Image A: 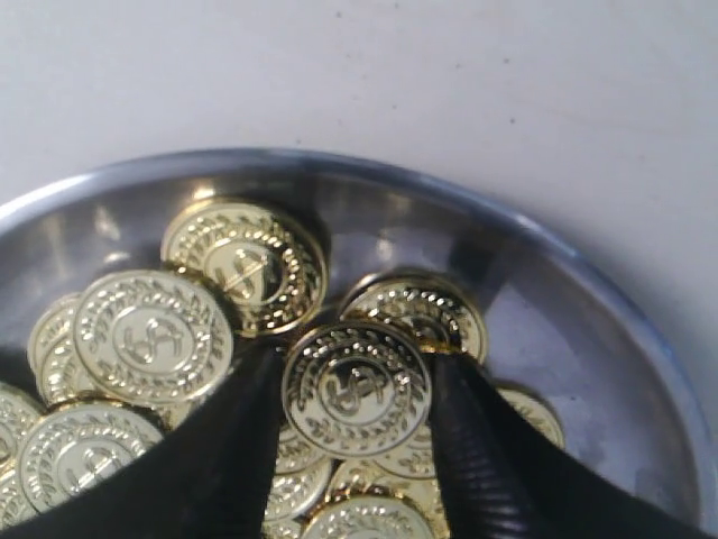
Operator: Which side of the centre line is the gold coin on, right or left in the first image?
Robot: left
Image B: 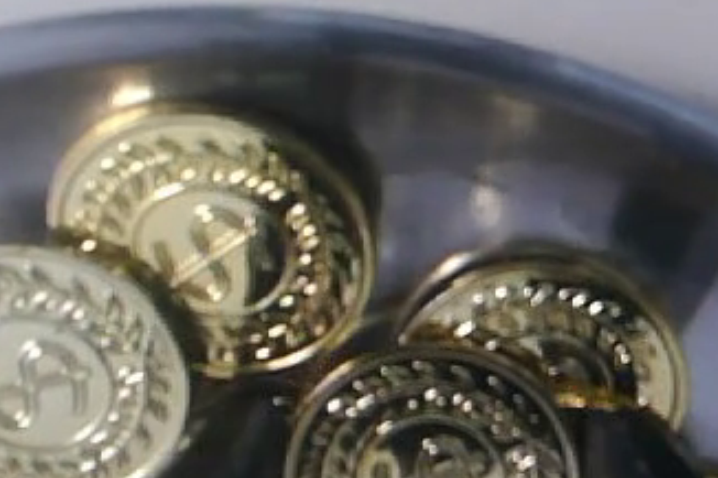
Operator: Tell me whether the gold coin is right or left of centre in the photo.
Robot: left
